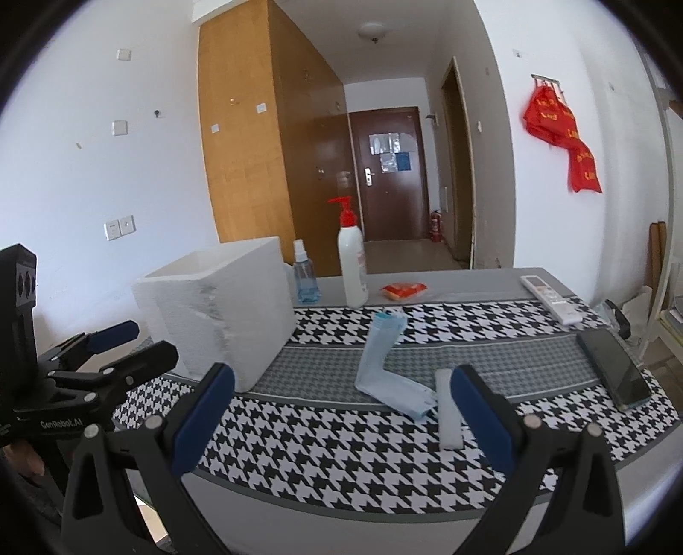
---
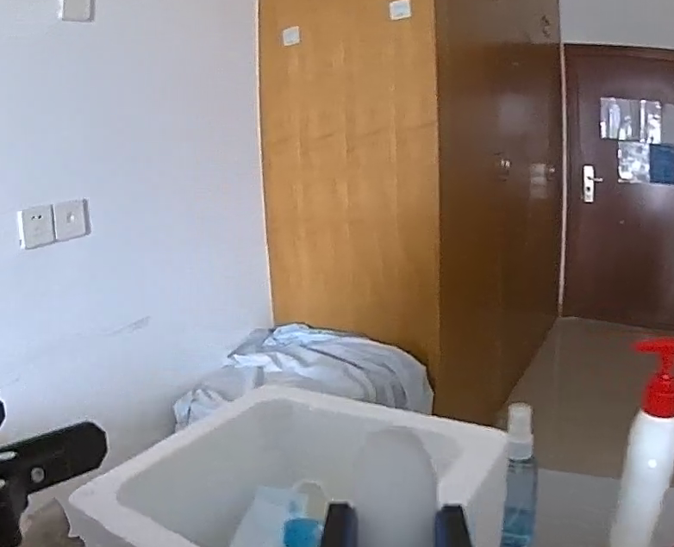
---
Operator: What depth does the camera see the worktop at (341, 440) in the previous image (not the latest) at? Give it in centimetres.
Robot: 23.2 centimeters.
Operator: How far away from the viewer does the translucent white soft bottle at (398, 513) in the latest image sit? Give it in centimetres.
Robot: 11.9 centimeters.
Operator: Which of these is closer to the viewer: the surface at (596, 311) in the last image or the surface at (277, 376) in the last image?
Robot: The surface at (277, 376) in the last image.
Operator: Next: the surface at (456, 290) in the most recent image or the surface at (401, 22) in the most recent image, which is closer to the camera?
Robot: The surface at (401, 22) in the most recent image.
